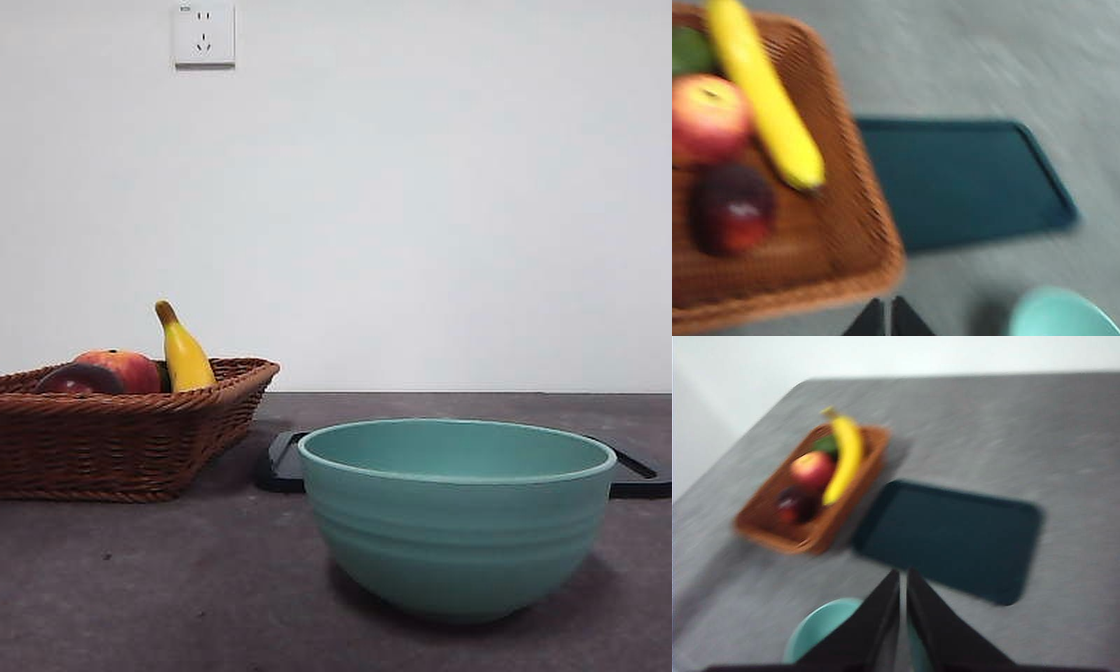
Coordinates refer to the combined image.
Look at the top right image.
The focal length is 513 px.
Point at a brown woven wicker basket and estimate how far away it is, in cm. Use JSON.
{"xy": [845, 257], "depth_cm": 40.2}
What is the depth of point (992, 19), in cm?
79.5
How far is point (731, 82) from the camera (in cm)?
39.7
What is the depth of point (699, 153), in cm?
37.8
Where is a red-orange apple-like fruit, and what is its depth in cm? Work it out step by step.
Pixel: (700, 118)
Endpoints: (701, 75), (701, 163)
Size in pixels = 163 − 75 = 88 px
True size ≈ 6.6 cm
Distance from the camera = focal length × true size / size in pixels = 513 × 6.6 / 88 = 38.5 cm
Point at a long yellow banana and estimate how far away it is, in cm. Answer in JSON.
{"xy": [762, 86], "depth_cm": 42.9}
